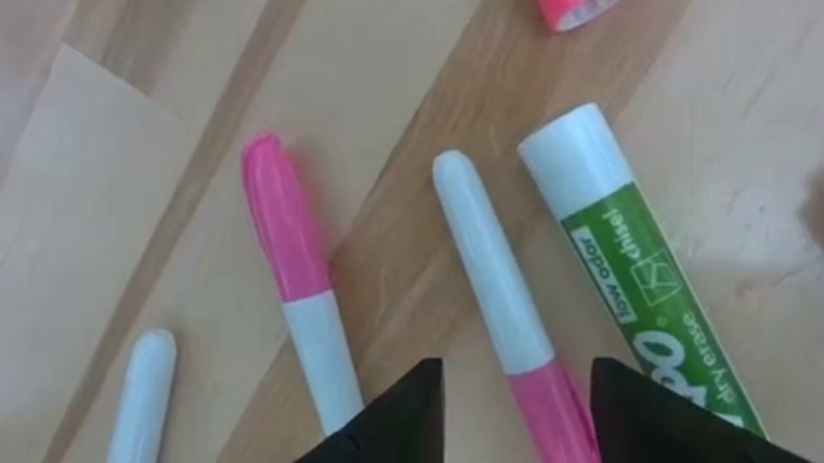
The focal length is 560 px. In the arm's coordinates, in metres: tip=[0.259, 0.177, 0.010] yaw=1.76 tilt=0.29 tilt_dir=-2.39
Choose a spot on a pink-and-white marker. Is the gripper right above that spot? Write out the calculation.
Pink-and-white marker: at (506, 338)
Where the gripper would land: (521, 360)
Error right in the picture: about -0.003 m
Error up in the picture: about 0.005 m
Picture right, in the arm's axes = (cos(yaw), sin(yaw)) = (cos(1.76), sin(1.76)) = (-0.188, 0.982)
Picture up, in the arm's axes = (-sin(yaw), cos(yaw)) = (-0.982, -0.188)
Move = error right * picture right + error up * picture up = -0.003 * (-0.188, 0.982) + 0.005 * (-0.982, -0.188) = (-0.004, -0.004) m
New position = tip + move = (0.259, 0.177) + (-0.004, -0.004) = (0.255, 0.173) m
Length of the move = sqrt((-0.004)^2 + (-0.004)^2) = 0.006 m
Lined up (within 0.02 m)? 0.006 < 0.02, so yes
